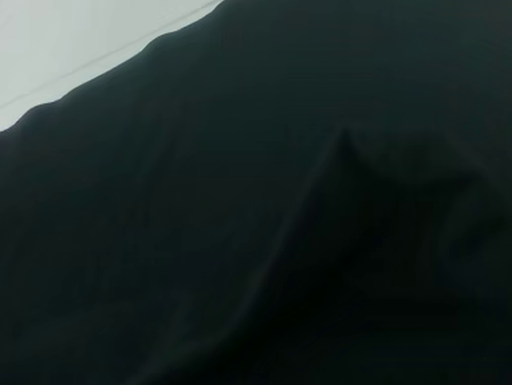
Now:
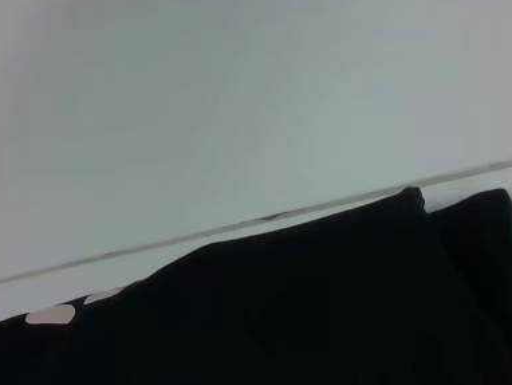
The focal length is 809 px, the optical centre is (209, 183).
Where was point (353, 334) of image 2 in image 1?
out of view
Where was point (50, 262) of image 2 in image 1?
[189, 8]
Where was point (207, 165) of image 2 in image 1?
out of view
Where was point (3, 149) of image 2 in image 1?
out of view
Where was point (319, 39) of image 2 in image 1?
out of view
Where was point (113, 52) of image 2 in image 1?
out of view
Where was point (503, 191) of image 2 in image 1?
out of view
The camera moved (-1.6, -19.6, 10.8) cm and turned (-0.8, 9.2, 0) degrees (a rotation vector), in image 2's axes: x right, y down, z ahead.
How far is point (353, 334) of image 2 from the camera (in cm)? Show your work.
In image 1: out of view, so can't triangulate
Depth ≈ 34.6 cm
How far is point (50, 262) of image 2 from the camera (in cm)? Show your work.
In image 1: (189, 8)
Lens distortion: small
Corrected for the turn = (189, 8) rotated by (0.8, -9.2, 0) degrees = (57, -7)
Shift in y = -7 − 262 = -269 px
Pixels from centre = -7 − 183 = -190 px
Depth = (focal length × move down − pixels from centre × move ahead) ÷ shift = (809 × (-19.6) − (-190) × 10.8) ÷ (-269) = (-15856.4 − (-2052)) ÷ (-269) = -13804.4 ÷ (-269) = 51.3 cm
